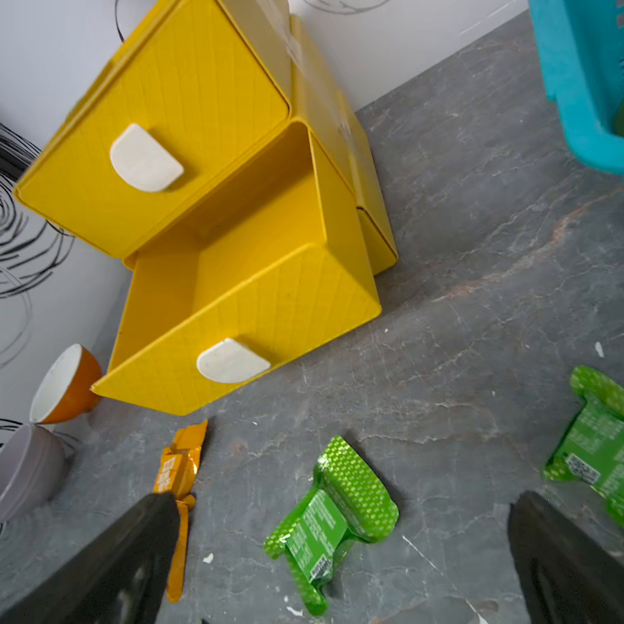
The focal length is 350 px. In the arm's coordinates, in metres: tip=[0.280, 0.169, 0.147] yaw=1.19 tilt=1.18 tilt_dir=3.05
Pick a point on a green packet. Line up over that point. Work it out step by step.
Green packet: at (347, 512)
Spot straight below the gripper: (492, 546)
Error right in the image ≈ -0.086 m
Error up in the image ≈ 0.019 m
Image right, in the arm's axes = (cos(yaw), sin(yaw)) = (cos(1.19), sin(1.19)) = (0.372, 0.928)
Image up, in the arm's axes = (-sin(yaw), cos(yaw)) = (-0.928, 0.372)
Move = error right · image right + error up · image up = -0.086 · (0.372, 0.928) + 0.019 · (-0.928, 0.372) = (-0.050, -0.073) m
Target = tip + move = (0.280, 0.169) + (-0.050, -0.073) = (0.230, 0.096) m
Length of the move = √((-0.050)² + (-0.073)²) = 0.088 m
Lined up before moving (within 0.02 m)? 0.088 ≥ 0.02, so no
